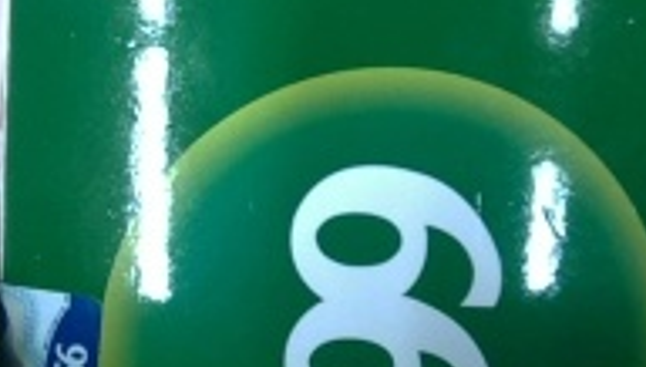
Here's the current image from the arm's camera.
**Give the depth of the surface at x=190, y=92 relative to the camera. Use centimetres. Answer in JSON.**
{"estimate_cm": 7.1}

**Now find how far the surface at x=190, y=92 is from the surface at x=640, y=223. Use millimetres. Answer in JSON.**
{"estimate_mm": 46}

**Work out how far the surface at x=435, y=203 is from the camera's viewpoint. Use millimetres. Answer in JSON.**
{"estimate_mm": 72}

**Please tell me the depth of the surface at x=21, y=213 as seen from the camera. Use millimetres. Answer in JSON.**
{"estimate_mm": 72}

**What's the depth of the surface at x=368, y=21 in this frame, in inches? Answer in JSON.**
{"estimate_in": 2.8}

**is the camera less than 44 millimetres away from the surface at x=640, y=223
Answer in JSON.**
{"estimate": false}

